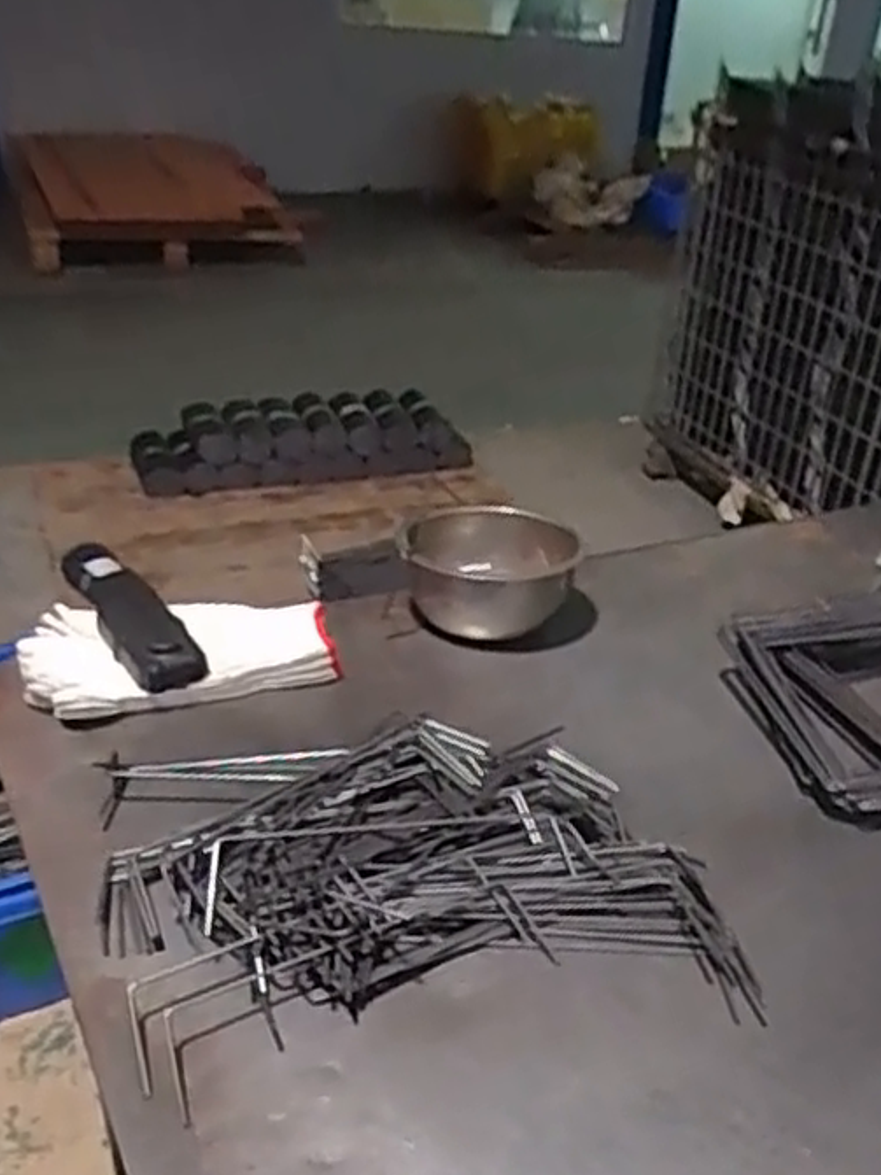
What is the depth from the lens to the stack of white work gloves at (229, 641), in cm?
86.6
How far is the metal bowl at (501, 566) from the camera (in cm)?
96.9
